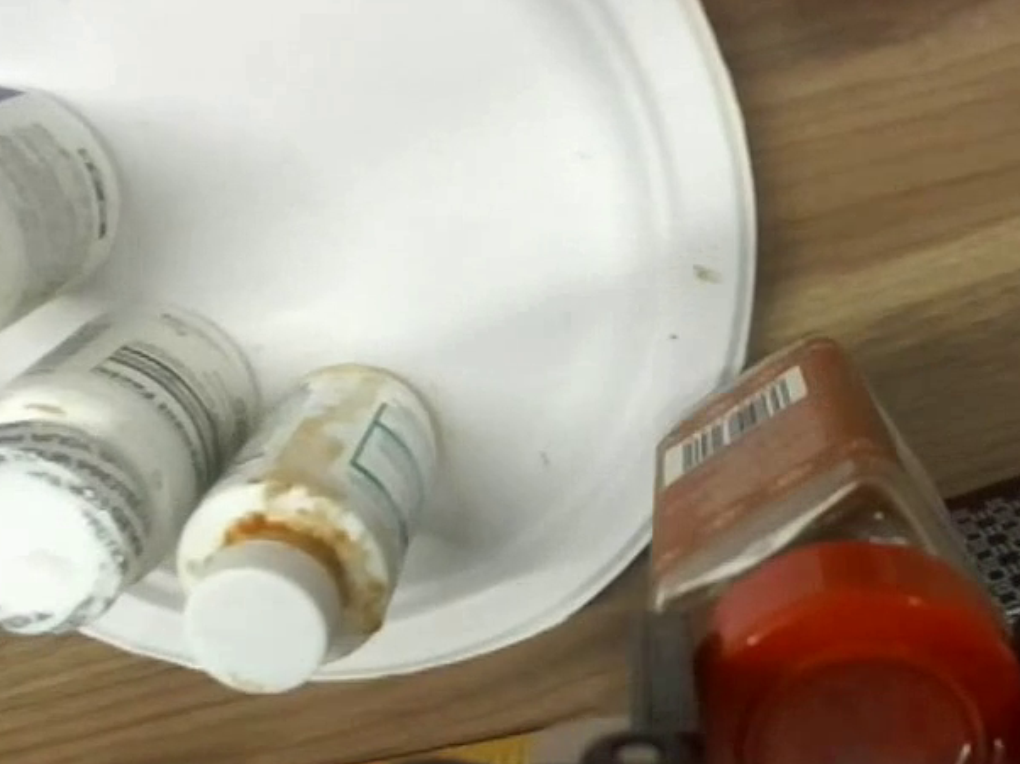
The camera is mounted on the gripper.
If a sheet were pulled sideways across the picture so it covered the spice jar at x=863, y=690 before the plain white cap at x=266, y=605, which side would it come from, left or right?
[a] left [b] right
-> b
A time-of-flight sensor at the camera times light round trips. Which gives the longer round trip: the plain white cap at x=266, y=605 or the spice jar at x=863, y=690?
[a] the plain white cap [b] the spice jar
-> a
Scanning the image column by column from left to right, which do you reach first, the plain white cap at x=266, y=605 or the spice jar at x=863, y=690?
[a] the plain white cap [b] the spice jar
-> a
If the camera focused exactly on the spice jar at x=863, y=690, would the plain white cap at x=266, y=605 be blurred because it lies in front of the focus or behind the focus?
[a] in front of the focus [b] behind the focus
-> b
